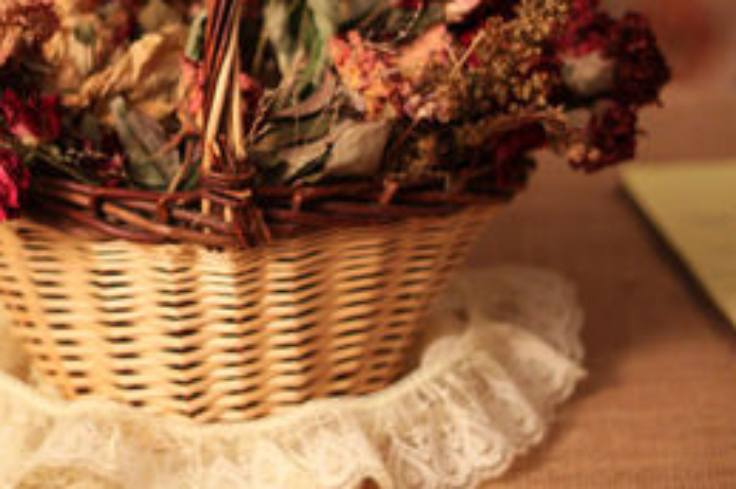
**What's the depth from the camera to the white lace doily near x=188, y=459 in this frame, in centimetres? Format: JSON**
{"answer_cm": 78.2}

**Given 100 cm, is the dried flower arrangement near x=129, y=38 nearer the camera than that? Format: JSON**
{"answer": true}

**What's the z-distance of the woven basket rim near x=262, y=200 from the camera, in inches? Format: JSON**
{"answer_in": 28.9}

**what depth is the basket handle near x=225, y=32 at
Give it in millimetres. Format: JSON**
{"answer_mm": 697}

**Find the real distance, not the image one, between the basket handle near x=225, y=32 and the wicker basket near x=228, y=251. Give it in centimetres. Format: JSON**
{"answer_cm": 9.1}

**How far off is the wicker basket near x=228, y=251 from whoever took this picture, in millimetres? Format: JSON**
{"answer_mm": 738}

